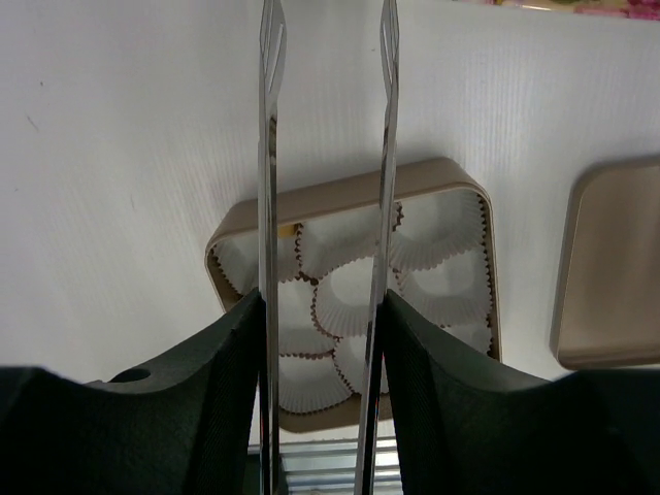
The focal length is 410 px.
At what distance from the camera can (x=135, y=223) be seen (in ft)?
1.011

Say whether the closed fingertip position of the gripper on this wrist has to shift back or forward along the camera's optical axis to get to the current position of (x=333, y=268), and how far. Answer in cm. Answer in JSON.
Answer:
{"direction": "forward", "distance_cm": 13.7}

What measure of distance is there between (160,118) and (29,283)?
0.188 metres

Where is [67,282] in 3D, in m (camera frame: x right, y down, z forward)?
(-0.218, 0.027, 0.332)

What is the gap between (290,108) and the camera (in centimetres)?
27.0

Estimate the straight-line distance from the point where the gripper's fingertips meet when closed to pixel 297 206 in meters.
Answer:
0.123

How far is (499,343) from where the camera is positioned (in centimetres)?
29.2

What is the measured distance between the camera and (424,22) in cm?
24.7

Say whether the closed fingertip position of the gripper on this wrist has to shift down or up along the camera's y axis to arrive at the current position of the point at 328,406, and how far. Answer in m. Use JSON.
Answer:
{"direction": "down", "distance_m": 0.115}

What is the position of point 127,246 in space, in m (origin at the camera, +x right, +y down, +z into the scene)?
(-0.160, -0.002, 0.317)

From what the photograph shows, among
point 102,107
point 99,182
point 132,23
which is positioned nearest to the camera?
point 132,23

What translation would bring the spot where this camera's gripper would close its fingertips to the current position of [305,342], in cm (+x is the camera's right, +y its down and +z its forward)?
(-1.7, 5.7, 17.6)

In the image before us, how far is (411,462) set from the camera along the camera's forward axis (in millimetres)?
88

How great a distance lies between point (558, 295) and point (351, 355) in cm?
17.9

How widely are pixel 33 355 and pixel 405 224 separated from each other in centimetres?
35.6

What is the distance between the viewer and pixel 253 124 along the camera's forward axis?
0.902 ft

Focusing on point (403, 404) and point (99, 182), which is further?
point (99, 182)

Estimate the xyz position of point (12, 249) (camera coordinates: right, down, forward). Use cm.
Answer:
(-25.3, -0.1, 31.9)

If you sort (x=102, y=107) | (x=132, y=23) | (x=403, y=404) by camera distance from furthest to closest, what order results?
(x=102, y=107) > (x=132, y=23) > (x=403, y=404)

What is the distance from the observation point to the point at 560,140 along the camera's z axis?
0.278m

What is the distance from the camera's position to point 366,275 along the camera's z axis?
1.042 feet

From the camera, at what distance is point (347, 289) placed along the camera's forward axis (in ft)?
1.071

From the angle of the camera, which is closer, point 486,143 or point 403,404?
point 403,404

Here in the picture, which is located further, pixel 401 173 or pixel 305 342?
pixel 305 342

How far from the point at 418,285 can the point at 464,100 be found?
0.141 metres

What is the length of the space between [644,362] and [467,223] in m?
0.237

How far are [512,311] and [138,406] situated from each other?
346 millimetres
